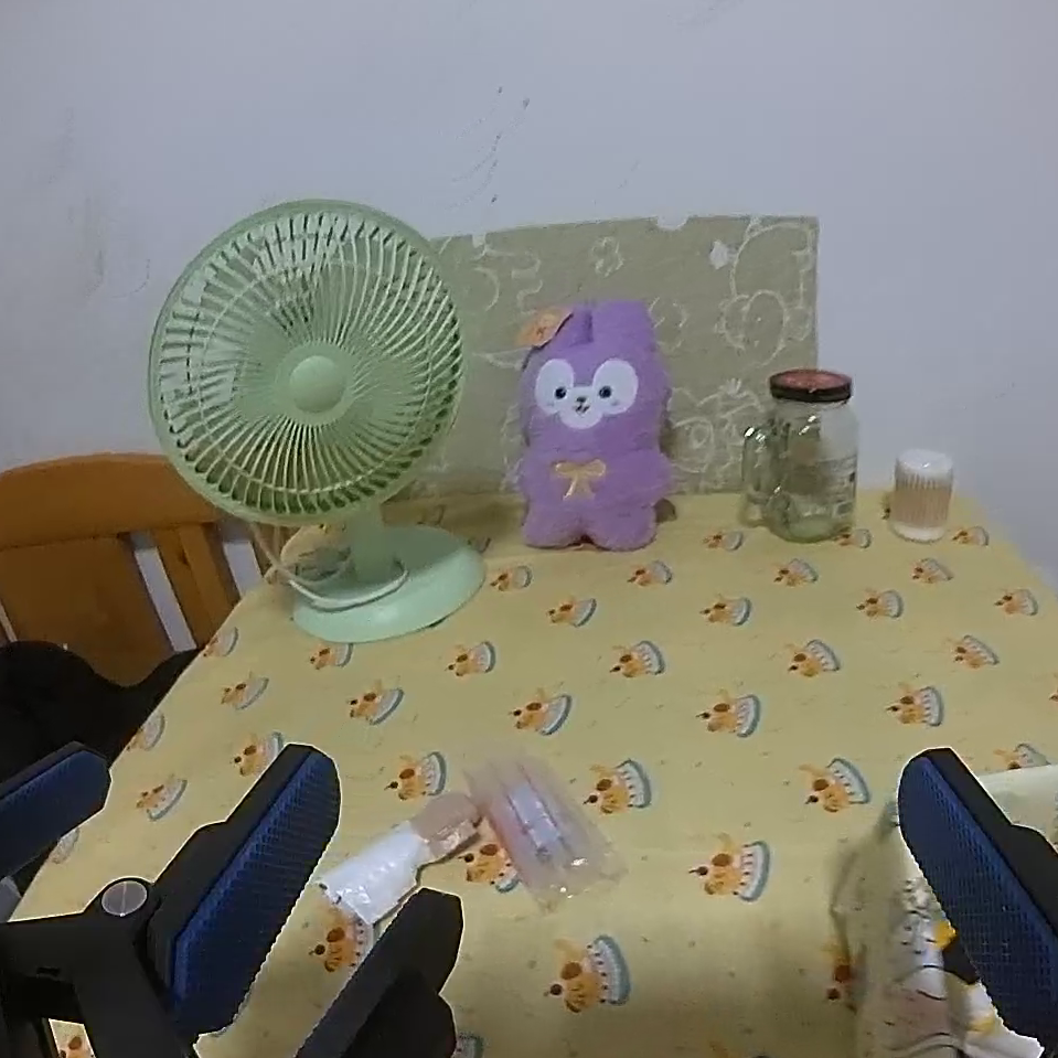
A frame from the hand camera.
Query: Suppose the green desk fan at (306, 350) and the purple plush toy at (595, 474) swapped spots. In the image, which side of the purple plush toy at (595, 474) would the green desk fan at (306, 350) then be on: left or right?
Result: right
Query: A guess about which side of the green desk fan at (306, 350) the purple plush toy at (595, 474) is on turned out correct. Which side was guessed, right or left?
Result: right
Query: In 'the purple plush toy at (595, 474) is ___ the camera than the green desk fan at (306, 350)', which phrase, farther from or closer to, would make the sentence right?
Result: farther from
